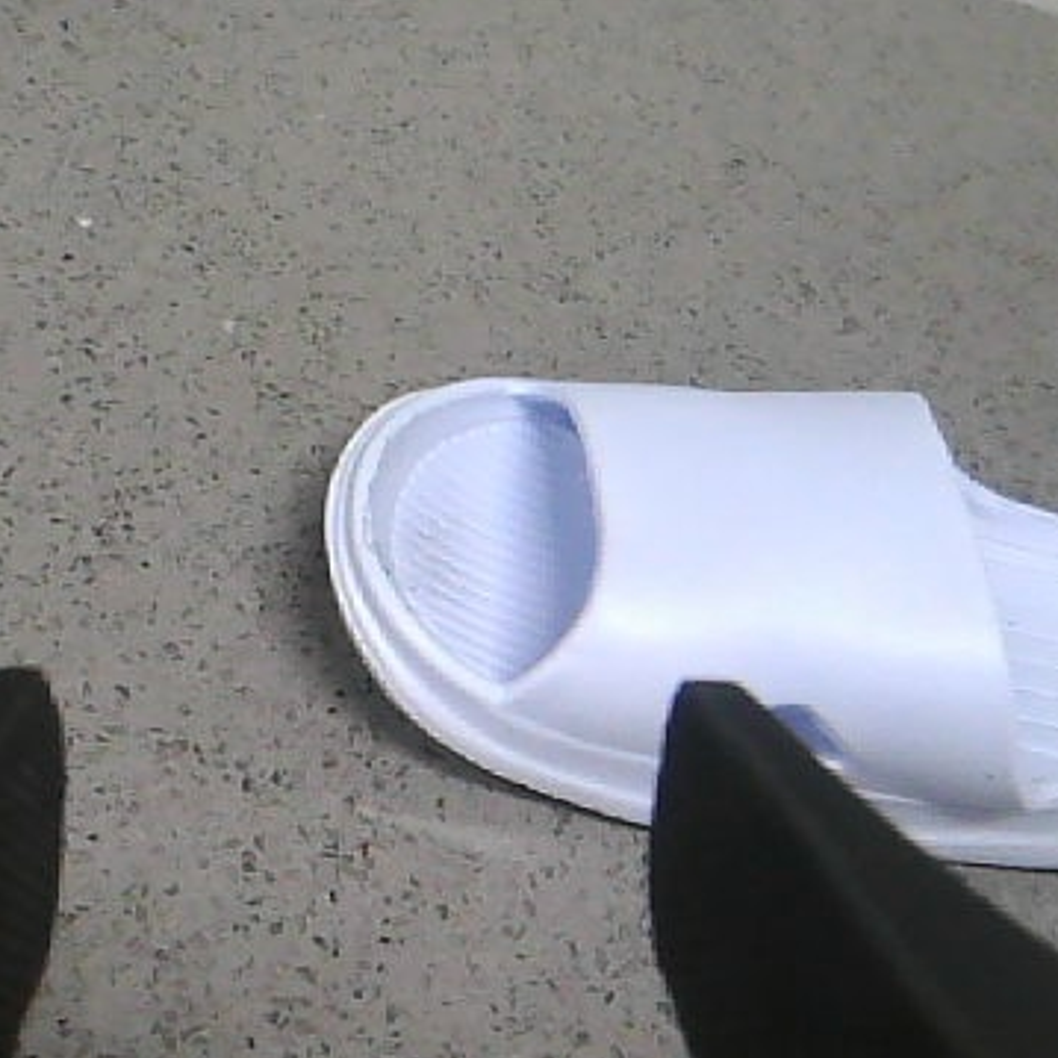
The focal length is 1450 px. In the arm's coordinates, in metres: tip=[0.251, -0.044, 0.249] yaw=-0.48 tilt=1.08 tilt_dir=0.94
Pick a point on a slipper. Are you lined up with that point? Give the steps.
Slipper: pixel (1035, 688)
Where the gripper would land if lowered vertically: below the picture
Gap right in the picture ~ 0.189 m
Gap up in the picture ~ 0.103 m
Picture right, in the arm's axes = (cos(yaw), sin(yaw)) = (cos(-0.48), sin(-0.48)) = (0.887, -0.462)
Picture up, in the arm's axes = (-sin(yaw), cos(yaw)) = (0.462, 0.887)
Move = gap right * picture right + gap up * picture up = 0.189 * (0.887, -0.462) + 0.103 * (0.462, 0.887) = (0.215, 0.004) m
New position = tip + move = (0.251, -0.044) + (0.215, 0.004) = (0.466, -0.040) m
Distance to move = sqrt(0.215**2 + 0.004**2) = 0.215 m
Lined up (within 0.02 m)? 0.215 >= 0.02, so no
